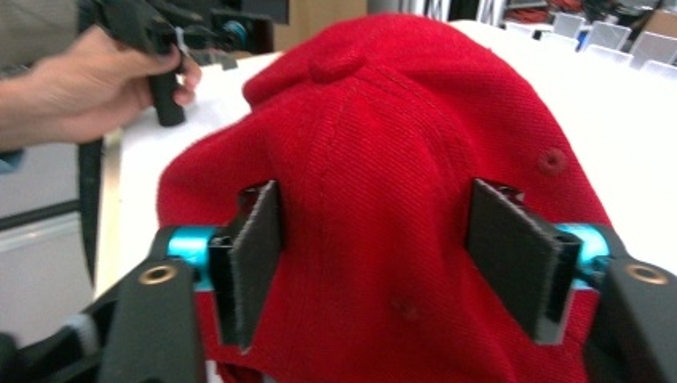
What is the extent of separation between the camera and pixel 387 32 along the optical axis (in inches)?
5.14

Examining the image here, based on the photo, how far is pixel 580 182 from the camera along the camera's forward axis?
4.32 inches

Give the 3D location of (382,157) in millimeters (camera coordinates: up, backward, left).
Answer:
(10, -107, -13)

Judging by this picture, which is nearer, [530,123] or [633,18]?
[530,123]

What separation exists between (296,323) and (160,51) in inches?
7.46

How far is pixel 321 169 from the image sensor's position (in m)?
0.11

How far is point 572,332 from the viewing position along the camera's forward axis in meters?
0.10

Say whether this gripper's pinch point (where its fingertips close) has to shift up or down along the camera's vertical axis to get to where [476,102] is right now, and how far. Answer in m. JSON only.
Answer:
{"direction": "up", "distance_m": 0.036}

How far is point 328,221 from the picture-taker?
0.11m

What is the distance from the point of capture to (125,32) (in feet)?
0.75

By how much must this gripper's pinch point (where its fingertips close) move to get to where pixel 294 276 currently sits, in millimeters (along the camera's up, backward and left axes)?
(-23, -8, 24)

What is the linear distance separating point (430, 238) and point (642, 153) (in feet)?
0.83

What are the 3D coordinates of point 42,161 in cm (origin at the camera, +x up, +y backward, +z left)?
(11.6, -138.3, 119.0)

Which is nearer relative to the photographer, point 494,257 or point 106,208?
point 494,257

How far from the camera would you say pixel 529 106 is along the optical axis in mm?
110

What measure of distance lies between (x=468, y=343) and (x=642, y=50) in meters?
0.30

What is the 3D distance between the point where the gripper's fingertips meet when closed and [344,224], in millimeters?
9

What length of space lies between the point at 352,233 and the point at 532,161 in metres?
0.06

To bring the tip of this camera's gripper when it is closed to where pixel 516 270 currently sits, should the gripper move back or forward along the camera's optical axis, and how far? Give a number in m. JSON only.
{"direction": "back", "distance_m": 0.037}

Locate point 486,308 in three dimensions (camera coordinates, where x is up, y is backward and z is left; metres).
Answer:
(-0.040, -0.118, -0.051)

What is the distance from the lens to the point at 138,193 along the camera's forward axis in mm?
242

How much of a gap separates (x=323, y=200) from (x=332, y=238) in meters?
0.01

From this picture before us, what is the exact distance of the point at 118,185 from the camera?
0.824 feet

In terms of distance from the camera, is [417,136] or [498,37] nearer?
[417,136]

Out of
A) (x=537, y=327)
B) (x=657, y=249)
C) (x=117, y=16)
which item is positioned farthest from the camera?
(x=117, y=16)

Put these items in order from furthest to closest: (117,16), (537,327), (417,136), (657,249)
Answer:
(117,16) > (657,249) > (417,136) > (537,327)

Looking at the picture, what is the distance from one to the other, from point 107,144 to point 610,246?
0.35 metres
